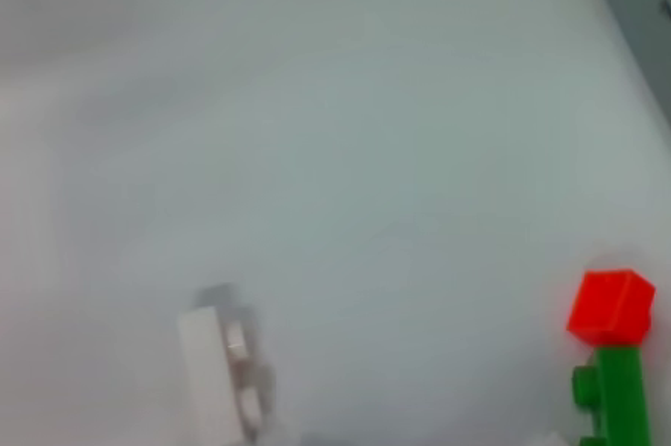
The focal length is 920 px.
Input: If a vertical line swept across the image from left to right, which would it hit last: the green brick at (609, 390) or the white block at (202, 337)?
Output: the green brick
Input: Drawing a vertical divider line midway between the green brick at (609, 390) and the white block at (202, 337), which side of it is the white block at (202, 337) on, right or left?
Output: left
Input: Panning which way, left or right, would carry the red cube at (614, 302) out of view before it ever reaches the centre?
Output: left
